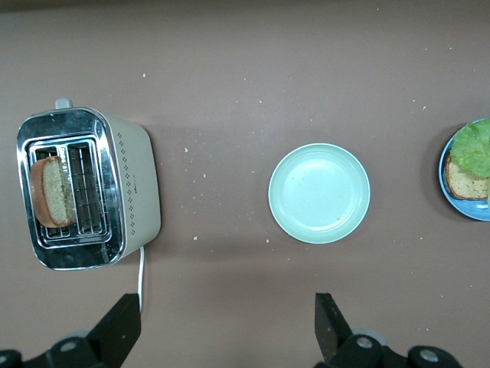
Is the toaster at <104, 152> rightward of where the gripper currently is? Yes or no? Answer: no
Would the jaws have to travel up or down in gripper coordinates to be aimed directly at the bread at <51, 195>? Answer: up
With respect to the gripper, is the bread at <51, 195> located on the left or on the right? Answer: left
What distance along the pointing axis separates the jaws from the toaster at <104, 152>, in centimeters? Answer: 28.5
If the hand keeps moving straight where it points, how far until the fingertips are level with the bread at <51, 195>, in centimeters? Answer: 25.8
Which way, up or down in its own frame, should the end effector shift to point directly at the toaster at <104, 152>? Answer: up
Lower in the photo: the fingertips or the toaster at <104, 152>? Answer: the fingertips
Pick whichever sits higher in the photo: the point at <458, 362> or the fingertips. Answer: the fingertips
